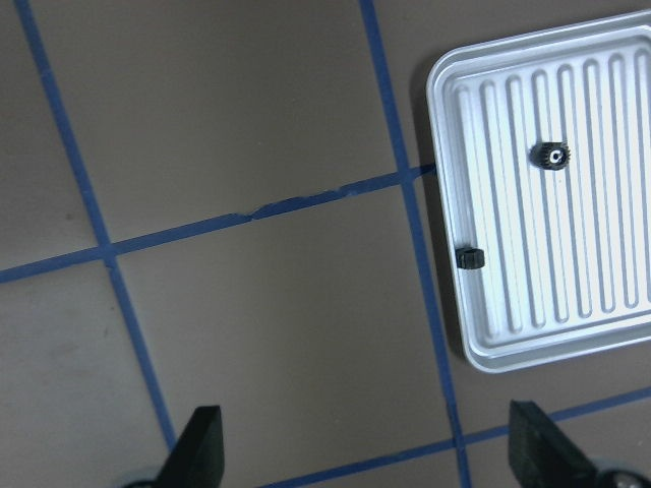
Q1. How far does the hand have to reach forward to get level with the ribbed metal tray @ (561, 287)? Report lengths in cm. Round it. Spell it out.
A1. Twenty-four centimetres

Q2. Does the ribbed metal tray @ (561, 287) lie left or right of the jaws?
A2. Right

